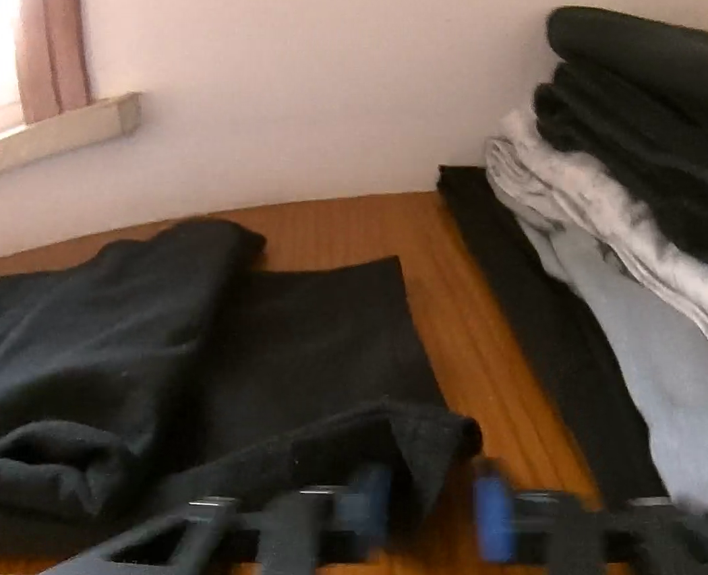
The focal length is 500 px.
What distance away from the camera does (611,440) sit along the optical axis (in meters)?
0.16

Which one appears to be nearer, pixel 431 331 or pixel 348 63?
pixel 431 331

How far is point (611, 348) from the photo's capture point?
189 millimetres

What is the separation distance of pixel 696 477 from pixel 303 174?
349mm

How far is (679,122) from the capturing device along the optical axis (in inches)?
7.30

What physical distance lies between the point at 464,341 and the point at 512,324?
26 mm

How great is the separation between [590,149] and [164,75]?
31.0cm

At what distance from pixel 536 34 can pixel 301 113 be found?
0.19 m

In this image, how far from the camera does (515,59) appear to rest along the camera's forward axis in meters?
0.35

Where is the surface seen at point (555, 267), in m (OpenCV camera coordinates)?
(0.105, -0.012, 0.250)

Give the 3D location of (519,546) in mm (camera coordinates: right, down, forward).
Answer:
(28, 46, 77)

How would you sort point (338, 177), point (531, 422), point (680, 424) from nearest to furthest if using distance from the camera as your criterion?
point (680, 424) < point (531, 422) < point (338, 177)

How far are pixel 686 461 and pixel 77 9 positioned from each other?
1.540 ft

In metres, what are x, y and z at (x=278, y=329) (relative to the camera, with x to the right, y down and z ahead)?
(-0.039, 0.021, 0.256)

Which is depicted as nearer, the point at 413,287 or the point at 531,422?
the point at 531,422

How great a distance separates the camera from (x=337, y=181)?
1.319 ft

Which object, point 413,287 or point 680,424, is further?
point 413,287

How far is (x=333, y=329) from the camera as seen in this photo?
25.0 cm

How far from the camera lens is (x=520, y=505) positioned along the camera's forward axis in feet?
0.28

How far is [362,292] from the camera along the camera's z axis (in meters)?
0.27

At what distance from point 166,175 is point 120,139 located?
2.10 inches

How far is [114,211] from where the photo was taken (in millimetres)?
405

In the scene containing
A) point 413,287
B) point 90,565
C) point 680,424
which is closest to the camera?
point 90,565
